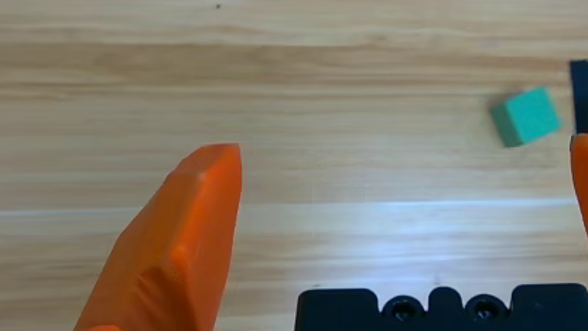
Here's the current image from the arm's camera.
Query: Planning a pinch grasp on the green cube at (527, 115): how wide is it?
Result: I'd say 5.4 centimetres.
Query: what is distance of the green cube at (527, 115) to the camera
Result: About 47.2 centimetres from the camera.
